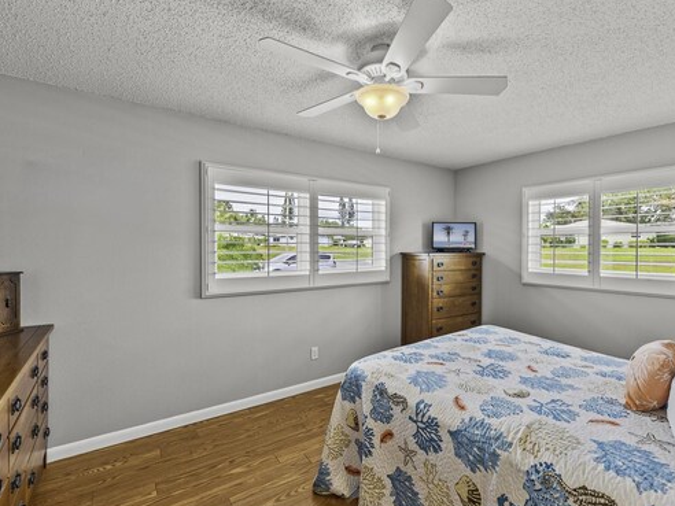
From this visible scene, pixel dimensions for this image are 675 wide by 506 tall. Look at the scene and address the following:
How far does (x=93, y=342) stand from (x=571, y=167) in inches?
169

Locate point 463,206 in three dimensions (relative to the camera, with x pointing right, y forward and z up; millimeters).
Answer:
(1612, 4520, 593)

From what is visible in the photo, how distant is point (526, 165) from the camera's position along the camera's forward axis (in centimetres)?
381

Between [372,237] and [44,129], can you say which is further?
[372,237]

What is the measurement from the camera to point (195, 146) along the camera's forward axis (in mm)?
2906

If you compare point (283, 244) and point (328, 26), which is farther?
point (283, 244)

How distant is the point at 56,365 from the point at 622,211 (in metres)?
4.54

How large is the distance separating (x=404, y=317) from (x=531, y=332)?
1371mm

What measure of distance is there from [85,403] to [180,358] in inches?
24.1

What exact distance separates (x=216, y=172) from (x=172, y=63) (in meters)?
0.97

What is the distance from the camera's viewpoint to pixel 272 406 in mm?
3153

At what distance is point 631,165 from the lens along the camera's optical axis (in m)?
3.01

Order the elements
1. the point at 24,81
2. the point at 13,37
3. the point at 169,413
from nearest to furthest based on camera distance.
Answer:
the point at 13,37
the point at 24,81
the point at 169,413

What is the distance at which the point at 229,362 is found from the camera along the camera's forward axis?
10.1 ft

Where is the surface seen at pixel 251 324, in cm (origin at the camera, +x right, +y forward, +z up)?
(-73, 317, -62)

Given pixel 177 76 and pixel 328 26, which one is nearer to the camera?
pixel 328 26

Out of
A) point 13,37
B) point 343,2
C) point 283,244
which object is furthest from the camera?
point 283,244

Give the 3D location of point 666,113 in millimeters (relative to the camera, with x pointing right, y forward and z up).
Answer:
(2475, 2565, 1052)

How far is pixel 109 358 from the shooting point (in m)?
2.60

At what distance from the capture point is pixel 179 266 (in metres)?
2.87

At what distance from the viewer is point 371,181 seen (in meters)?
3.88

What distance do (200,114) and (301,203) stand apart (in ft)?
3.56

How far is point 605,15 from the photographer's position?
1517 millimetres
